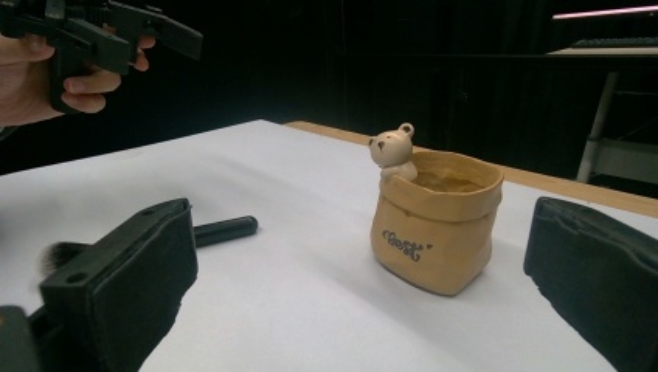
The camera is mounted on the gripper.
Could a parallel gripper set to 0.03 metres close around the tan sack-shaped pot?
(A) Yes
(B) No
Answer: (B)
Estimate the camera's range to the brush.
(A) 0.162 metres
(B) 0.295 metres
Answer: (B)
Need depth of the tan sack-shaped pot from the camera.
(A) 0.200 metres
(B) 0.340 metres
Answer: (A)
